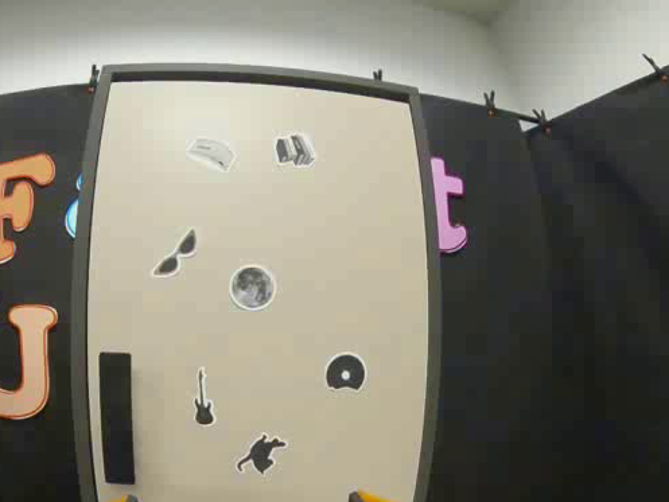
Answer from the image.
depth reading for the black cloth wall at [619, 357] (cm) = 86.6
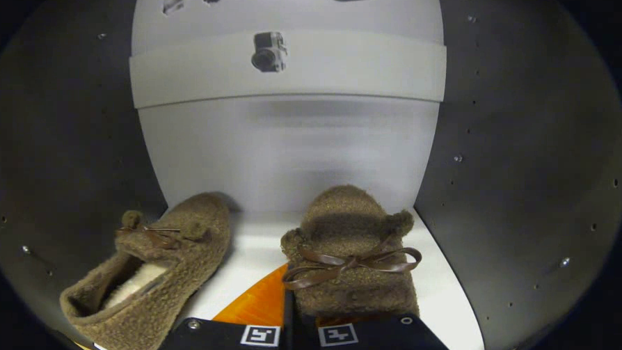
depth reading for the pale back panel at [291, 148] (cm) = 23.2
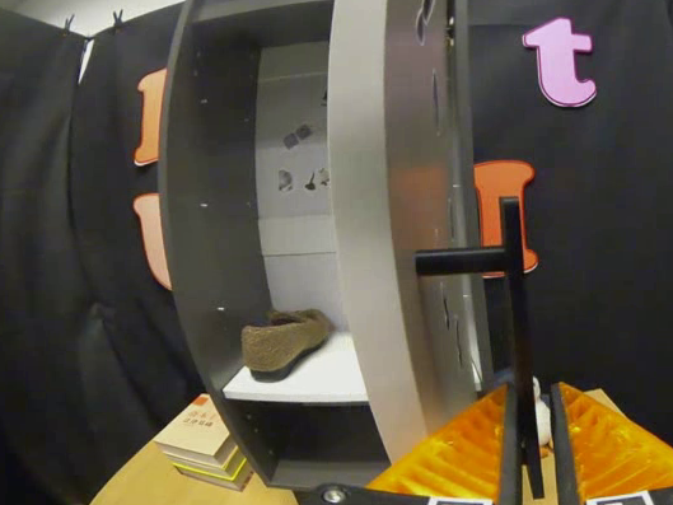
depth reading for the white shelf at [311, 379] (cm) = 54.7
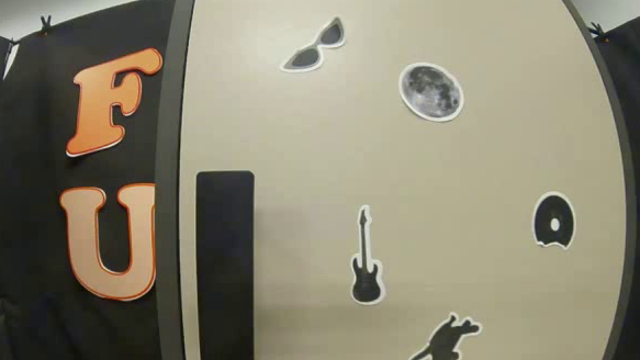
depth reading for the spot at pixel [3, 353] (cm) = 58.8
